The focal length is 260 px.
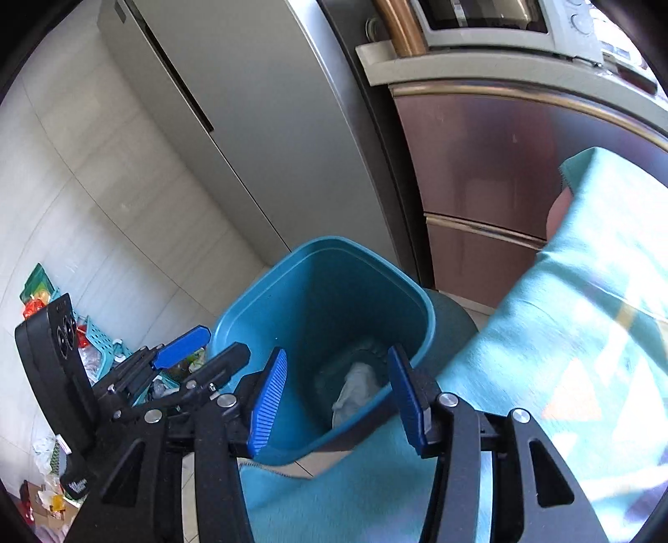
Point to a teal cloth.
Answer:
(563,334)

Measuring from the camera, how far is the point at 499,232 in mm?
479

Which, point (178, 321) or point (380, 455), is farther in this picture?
point (178, 321)

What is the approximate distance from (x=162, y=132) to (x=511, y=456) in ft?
4.352

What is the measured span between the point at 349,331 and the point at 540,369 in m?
0.302

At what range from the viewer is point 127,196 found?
31.18 inches

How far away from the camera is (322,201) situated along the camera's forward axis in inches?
25.07

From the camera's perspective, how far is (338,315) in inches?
13.88

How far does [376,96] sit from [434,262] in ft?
1.584

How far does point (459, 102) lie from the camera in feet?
1.013

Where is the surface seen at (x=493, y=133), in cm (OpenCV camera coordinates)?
(27.1, -26.7, 31.7)

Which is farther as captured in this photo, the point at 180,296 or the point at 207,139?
the point at 180,296

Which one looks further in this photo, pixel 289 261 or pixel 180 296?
pixel 180 296

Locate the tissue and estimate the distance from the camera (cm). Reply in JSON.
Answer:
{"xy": [355, 392], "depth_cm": 31.2}

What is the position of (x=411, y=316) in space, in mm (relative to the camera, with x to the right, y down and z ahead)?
(68, 24, 222)

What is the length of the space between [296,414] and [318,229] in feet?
1.927

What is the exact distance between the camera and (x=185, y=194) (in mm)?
1003

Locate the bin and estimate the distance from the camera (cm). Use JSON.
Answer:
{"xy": [334, 244], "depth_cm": 27.8}

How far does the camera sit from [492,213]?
1.509ft

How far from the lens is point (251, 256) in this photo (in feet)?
4.567
